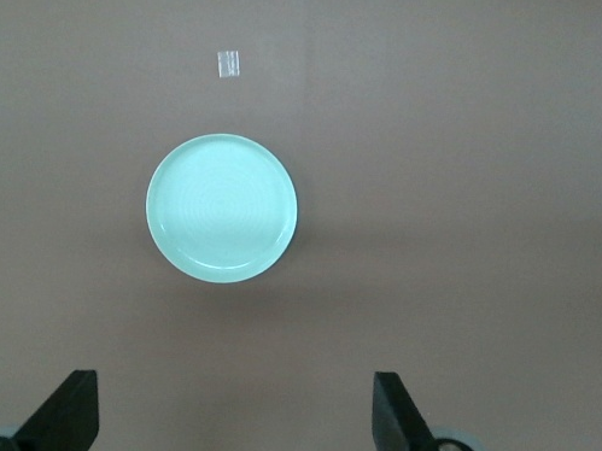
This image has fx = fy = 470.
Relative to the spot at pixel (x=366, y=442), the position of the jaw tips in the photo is higher.
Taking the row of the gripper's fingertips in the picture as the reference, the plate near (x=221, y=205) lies above it.
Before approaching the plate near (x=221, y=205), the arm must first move 4.7 cm left and 2.5 cm up.
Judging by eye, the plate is 58.9 cm from the camera.
